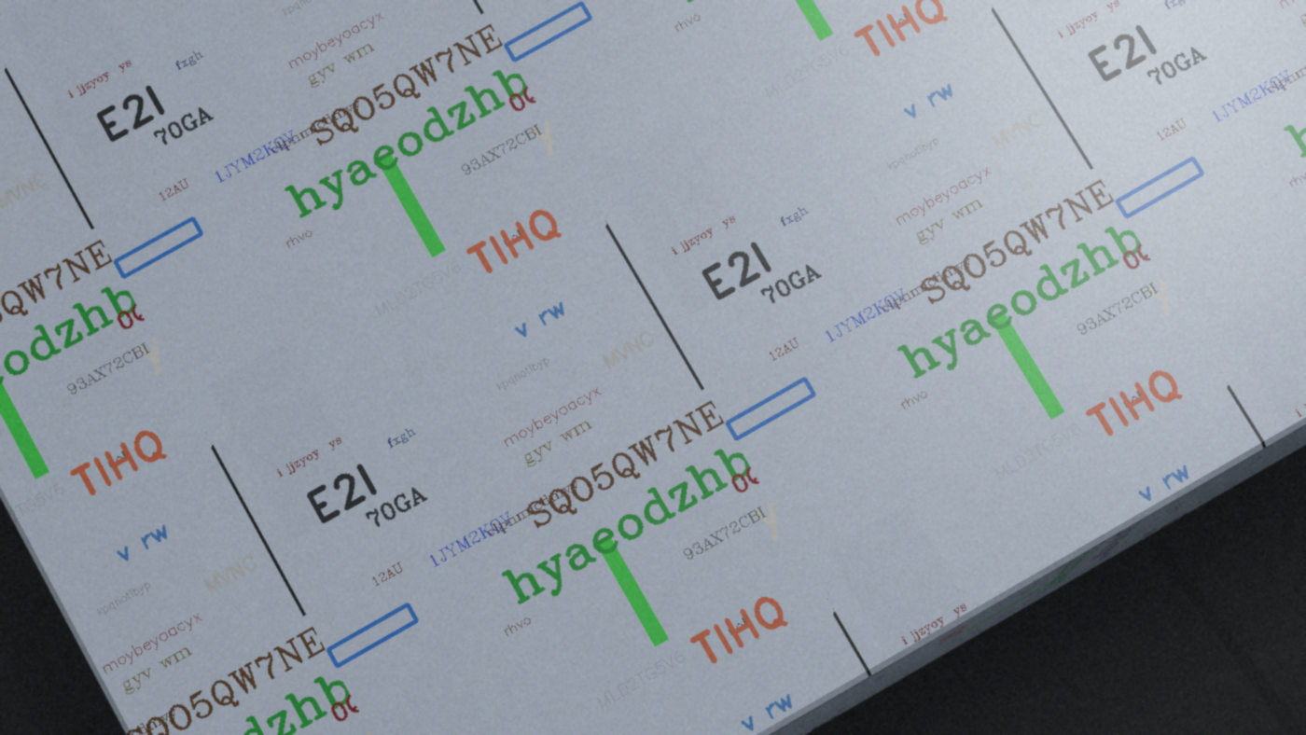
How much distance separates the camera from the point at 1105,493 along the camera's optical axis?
0.406 metres

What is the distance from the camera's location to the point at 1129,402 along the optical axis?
409mm

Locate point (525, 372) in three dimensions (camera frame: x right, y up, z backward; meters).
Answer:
(-0.018, -0.001, -0.412)

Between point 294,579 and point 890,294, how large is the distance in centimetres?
9.4

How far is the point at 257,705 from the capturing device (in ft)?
1.324

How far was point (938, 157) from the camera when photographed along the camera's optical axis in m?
0.416

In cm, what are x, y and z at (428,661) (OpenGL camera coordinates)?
(-3.1, -4.1, -40.4)

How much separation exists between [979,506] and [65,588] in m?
0.129

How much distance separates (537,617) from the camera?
1.329 feet

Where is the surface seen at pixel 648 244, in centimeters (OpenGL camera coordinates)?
(-0.1, 1.8, -41.5)

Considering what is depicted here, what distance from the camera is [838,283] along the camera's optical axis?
16.26 inches

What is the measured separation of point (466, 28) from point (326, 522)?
0.247 ft

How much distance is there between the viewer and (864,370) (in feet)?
1.347

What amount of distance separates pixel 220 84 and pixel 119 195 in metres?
0.022

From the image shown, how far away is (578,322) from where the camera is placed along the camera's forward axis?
1.355ft

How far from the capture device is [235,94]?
42.1 centimetres

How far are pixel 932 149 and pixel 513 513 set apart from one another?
0.262ft

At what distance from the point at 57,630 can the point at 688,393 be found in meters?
0.121
